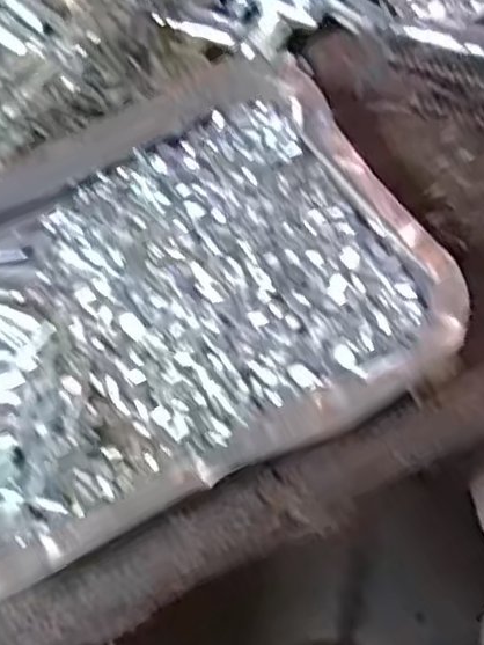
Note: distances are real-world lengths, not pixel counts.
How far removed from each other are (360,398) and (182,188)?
140 mm

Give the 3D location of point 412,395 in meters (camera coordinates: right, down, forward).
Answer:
(0.070, 0.029, 0.347)

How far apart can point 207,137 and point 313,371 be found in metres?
0.14

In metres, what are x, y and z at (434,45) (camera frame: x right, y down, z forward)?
(0.103, -0.148, 0.441)

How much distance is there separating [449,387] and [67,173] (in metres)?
0.21

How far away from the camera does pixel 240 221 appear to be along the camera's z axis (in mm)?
391

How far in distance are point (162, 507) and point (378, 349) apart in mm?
107

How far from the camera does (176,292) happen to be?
375 millimetres

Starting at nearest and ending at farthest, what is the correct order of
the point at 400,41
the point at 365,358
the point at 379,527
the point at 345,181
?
the point at 365,358, the point at 345,181, the point at 400,41, the point at 379,527

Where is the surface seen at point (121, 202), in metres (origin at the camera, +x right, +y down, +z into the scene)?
(-0.059, -0.059, 0.403)

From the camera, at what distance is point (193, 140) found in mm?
415

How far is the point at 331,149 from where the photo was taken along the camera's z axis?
0.39 meters

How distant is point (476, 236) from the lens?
39.0 cm

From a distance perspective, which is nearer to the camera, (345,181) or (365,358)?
(365,358)

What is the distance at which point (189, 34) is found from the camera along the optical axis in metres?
0.46

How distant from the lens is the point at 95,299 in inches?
14.99

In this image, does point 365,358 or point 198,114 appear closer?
point 365,358

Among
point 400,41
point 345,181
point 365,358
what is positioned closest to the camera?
point 365,358

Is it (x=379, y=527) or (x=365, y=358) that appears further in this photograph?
(x=379, y=527)

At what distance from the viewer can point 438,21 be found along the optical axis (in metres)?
0.45

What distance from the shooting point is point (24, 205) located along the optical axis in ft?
1.34

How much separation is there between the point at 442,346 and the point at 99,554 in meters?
0.16

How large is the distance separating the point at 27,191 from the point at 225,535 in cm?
19.4
